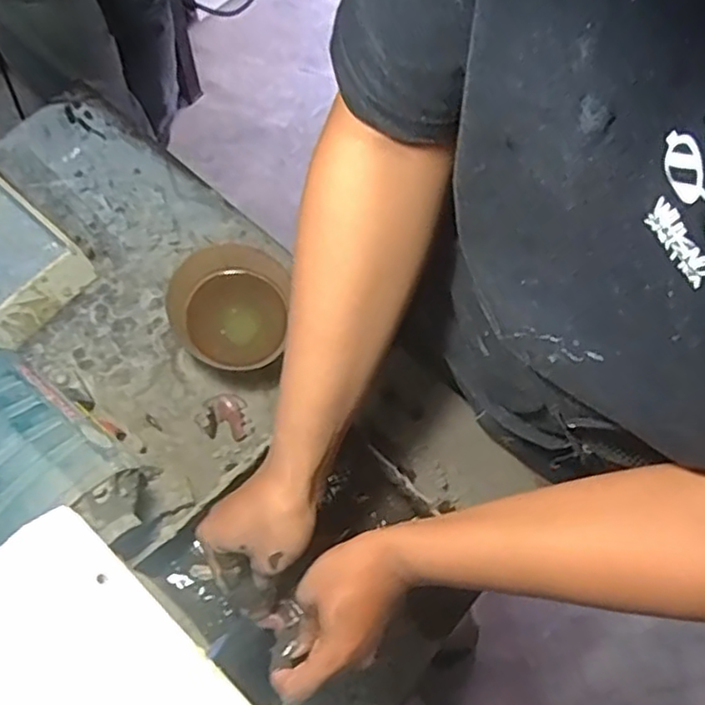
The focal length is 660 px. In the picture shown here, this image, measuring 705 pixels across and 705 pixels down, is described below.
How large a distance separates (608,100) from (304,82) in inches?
57.47

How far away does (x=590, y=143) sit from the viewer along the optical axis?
28.9 centimetres

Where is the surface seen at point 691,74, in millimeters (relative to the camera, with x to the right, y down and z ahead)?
(121, -98, 238)

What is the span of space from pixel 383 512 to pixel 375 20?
435 mm

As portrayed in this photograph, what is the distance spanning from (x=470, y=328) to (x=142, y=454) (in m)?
0.344

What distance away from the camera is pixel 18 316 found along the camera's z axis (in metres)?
0.651

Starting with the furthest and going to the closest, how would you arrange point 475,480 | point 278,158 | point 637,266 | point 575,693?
point 278,158 > point 575,693 > point 475,480 > point 637,266

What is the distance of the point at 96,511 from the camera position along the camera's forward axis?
0.486m

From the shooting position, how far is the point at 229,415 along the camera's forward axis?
67.6cm

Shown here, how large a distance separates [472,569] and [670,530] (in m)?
0.129

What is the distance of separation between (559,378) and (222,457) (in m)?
0.383

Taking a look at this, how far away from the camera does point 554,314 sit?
38.2 centimetres

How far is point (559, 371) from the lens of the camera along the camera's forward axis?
39.1cm

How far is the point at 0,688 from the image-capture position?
30.4 cm

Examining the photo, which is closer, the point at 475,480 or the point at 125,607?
the point at 125,607

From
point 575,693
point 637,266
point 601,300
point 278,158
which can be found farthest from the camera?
point 278,158

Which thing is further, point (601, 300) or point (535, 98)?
point (601, 300)

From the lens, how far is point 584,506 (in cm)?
40.1

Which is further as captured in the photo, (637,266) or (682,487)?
(682,487)

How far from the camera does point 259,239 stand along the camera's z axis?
73.0 centimetres

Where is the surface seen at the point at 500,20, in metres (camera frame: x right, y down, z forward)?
(0.063, -0.139, 0.288)

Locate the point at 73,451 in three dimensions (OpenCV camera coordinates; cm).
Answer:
(-20.5, 7.5, 49.0)
